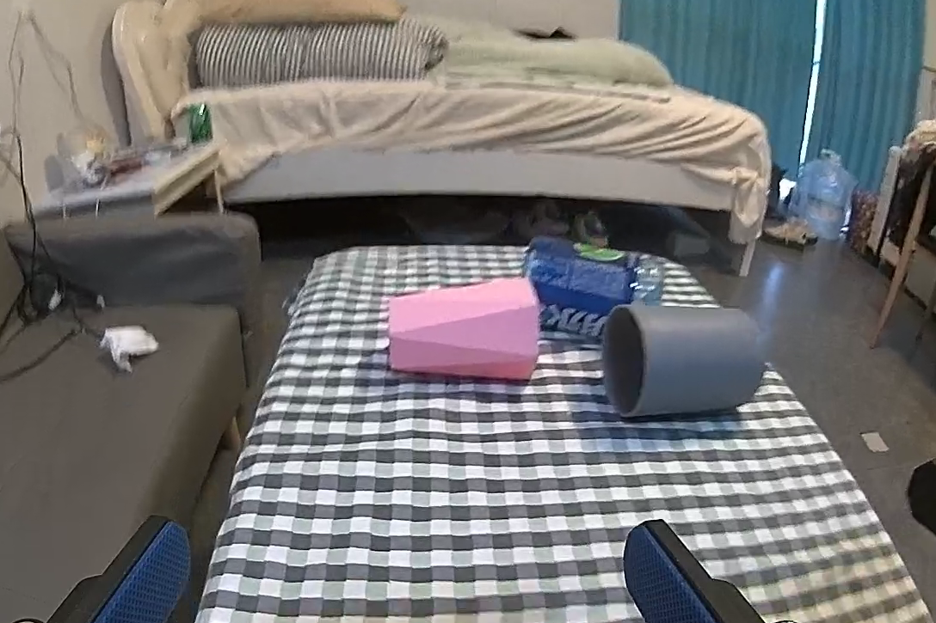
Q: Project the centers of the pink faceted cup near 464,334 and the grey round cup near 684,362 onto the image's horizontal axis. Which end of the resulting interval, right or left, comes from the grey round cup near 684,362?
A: right
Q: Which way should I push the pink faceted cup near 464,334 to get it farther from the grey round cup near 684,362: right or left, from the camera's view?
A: left
